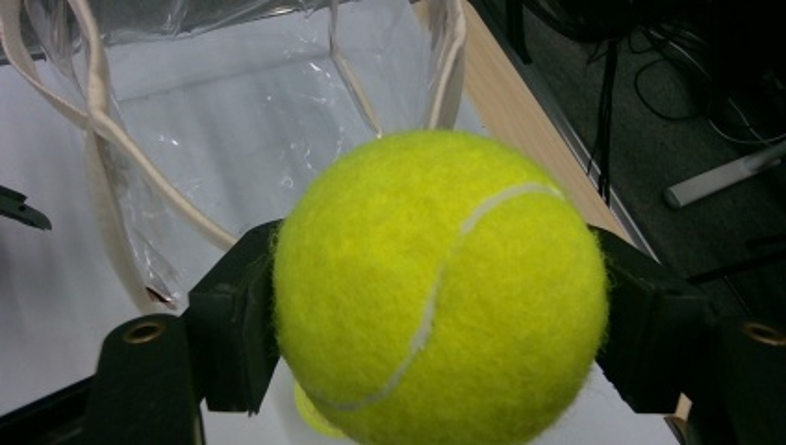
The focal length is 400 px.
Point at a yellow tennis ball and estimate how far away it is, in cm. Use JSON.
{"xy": [440, 292], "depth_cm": 6.0}
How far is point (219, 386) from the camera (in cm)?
7.0
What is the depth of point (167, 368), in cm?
5.7
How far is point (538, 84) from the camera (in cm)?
135.9
